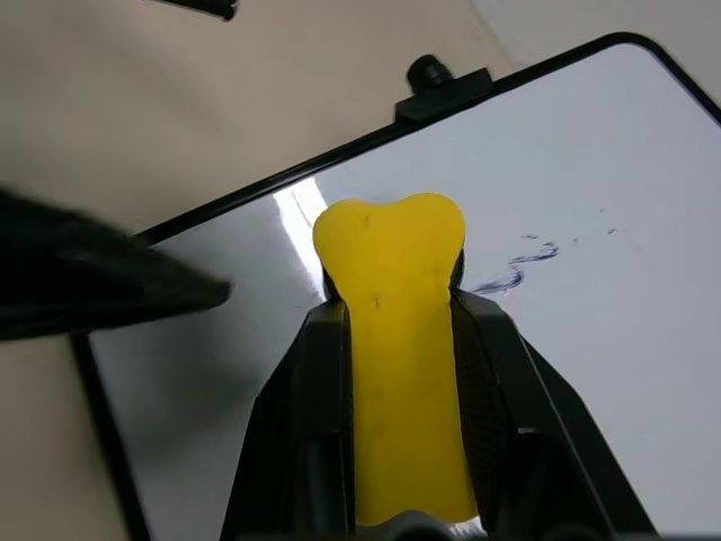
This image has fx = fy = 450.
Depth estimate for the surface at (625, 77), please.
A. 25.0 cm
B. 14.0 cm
B
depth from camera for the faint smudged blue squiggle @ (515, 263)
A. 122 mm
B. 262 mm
A
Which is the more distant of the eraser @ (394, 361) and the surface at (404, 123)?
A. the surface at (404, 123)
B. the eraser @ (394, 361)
A
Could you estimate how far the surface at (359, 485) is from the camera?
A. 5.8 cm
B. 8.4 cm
B
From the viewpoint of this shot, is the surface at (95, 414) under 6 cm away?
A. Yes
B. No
B
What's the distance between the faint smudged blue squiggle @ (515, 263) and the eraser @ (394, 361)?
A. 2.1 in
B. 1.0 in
A
